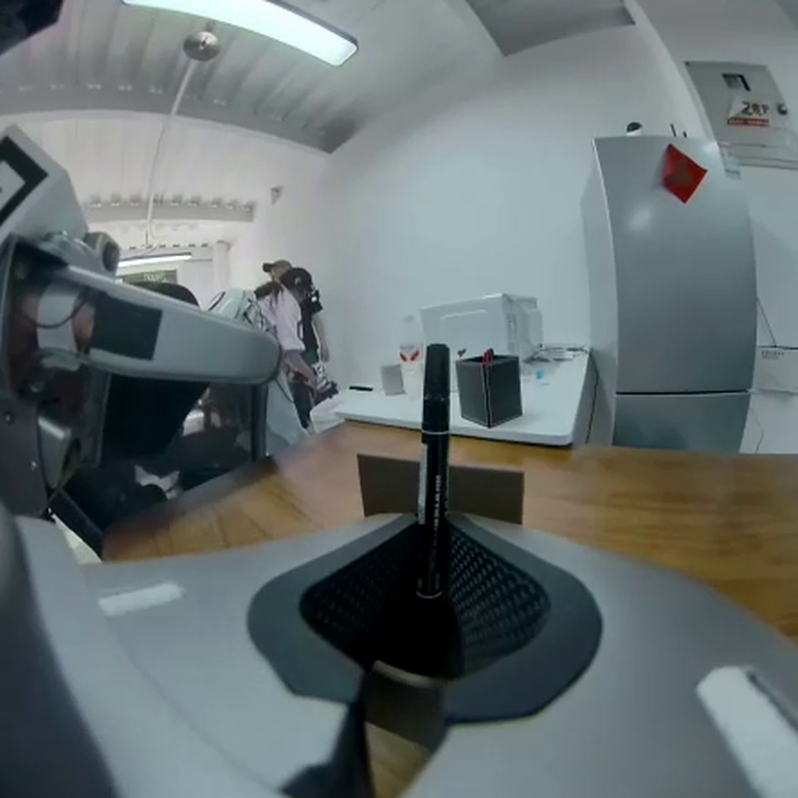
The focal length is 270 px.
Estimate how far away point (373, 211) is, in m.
1.846
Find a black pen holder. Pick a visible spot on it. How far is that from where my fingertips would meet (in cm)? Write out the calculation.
Where the fingertips would meet: at (415, 511), depth ≈ 10.7 cm
Black pen holder: at (487, 386), depth ≈ 46.0 cm
Forward = object depth - fingertip depth = 46.0 - 10.7 = 35.3 cm
Right of the fingertips ≈ 10.0 cm
Down from the fingertips ≈ -4.8 cm
Total distance = √(forward² + right² + down²) = √(35.3² + 10.0² + (-4.8)²) = 37.0 cm
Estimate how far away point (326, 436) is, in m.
0.582
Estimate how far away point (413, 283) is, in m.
1.810
